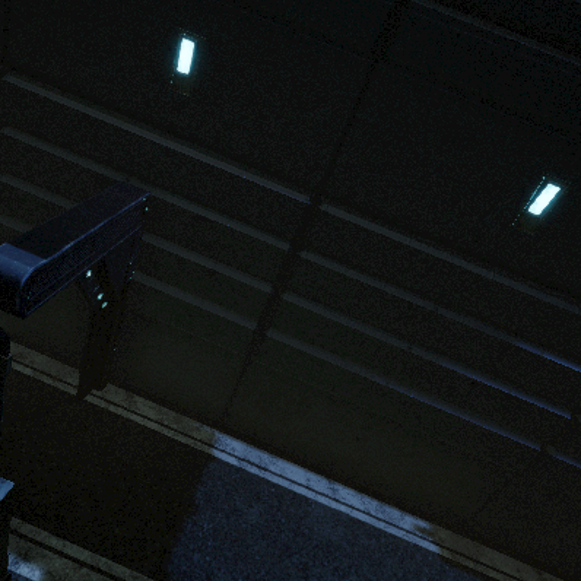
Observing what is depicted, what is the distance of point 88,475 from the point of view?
8.70m

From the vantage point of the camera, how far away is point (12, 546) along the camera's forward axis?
7245mm

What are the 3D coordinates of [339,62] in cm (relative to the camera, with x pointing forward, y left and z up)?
(708, -72, 346)

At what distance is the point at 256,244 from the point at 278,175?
4.18 feet

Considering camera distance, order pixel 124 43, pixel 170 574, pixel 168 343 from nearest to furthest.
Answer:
pixel 124 43
pixel 170 574
pixel 168 343

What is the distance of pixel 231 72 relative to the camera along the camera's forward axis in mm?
7355

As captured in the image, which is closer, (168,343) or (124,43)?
(124,43)

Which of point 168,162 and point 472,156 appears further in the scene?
point 168,162

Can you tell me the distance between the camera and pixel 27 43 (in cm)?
758

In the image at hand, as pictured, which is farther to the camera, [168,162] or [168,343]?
[168,343]

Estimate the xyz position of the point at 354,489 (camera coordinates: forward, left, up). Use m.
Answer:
(10.92, -1.41, -4.55)

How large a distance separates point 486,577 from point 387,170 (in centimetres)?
885

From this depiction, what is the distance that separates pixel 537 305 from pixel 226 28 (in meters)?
6.75

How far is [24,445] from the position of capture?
8.65 meters

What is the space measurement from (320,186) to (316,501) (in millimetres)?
6705

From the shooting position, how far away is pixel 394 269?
27.1 ft

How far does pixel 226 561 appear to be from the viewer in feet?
27.7

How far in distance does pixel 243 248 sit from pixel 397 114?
134 inches

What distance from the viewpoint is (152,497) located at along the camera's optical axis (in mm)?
8855

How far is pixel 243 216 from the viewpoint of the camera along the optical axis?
823cm

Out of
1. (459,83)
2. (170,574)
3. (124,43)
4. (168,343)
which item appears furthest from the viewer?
(168,343)

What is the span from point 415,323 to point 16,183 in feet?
26.3

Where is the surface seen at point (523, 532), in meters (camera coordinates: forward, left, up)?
(10.88, -5.10, -5.34)
